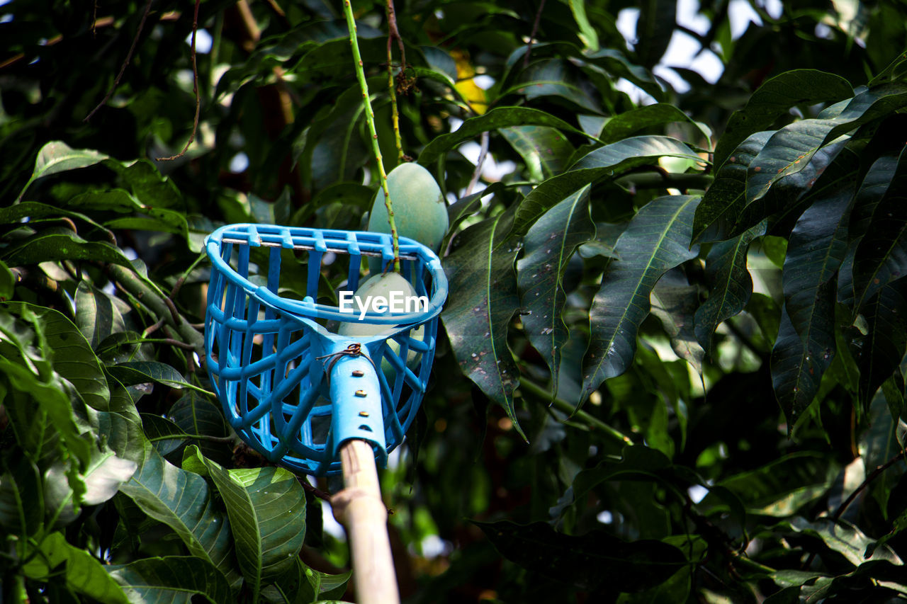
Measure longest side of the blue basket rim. 18.1 centimeters
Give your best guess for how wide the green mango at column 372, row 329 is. 6.0 centimeters
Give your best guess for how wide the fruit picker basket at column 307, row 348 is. 18.3 centimeters
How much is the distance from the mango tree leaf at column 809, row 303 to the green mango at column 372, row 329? 32.2 centimeters
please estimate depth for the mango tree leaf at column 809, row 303 88.8 centimeters
